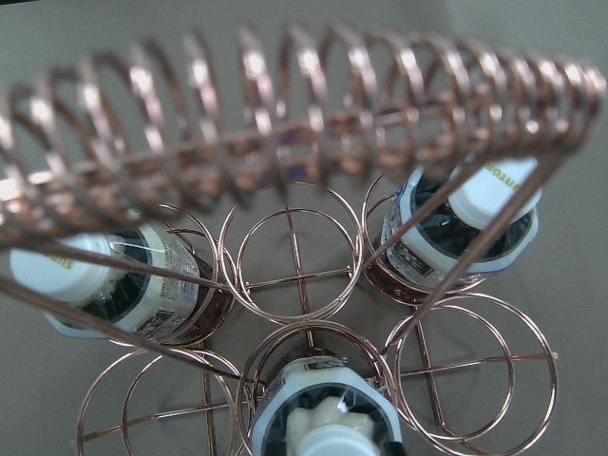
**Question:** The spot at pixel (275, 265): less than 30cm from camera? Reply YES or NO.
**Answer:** NO.

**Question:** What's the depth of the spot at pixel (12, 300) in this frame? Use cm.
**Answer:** The spot at pixel (12, 300) is at a depth of 36.9cm.

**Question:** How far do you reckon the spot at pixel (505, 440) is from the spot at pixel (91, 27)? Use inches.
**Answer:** Taking depth into account, the spot at pixel (505, 440) and the spot at pixel (91, 27) are 20.8in apart.

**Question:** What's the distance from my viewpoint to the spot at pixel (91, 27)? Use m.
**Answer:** The z-distance from the camera to the spot at pixel (91, 27) is 0.447m.

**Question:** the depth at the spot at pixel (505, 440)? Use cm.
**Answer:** The estimated depth of the spot at pixel (505, 440) from the camera is 32.4cm.

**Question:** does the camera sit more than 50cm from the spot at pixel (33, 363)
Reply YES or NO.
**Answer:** NO.

